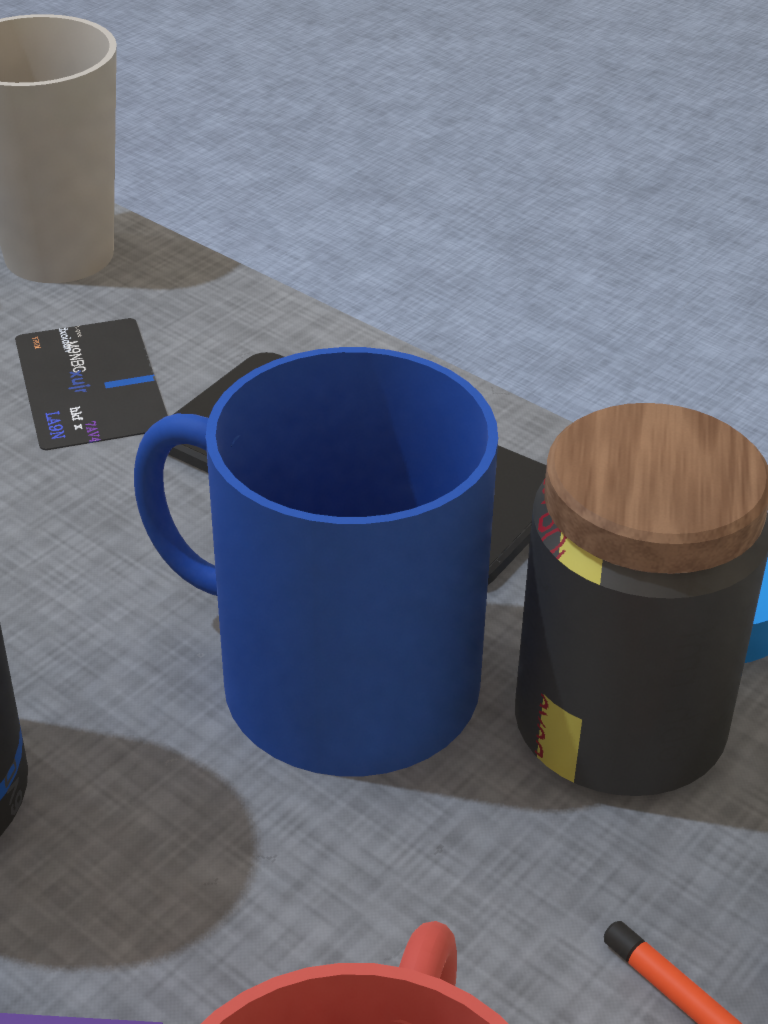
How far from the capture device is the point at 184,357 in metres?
0.710

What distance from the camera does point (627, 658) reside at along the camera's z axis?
18.80 inches

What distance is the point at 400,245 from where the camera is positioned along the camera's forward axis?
6.960 ft

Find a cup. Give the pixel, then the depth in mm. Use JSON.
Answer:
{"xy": [56, 146], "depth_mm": 703}

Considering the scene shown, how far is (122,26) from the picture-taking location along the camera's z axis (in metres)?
2.637

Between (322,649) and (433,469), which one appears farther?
(433,469)

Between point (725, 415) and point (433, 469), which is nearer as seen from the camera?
point (433, 469)

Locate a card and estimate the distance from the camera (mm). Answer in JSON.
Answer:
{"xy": [89, 383], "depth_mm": 692}

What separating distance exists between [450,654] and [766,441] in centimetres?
136.5

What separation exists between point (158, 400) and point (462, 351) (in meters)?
1.275

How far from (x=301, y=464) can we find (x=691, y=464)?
13.9 centimetres

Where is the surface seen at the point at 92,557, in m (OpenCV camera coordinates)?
(-0.109, 0.017, 0.609)

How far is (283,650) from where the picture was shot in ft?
1.634

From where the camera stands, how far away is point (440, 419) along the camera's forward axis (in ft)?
1.731

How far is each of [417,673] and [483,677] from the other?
64mm

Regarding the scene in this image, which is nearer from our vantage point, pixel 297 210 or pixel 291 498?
pixel 291 498

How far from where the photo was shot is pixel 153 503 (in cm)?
54.7

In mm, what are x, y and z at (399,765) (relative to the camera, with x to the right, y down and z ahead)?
(5, 83, 529)

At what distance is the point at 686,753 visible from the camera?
0.508m
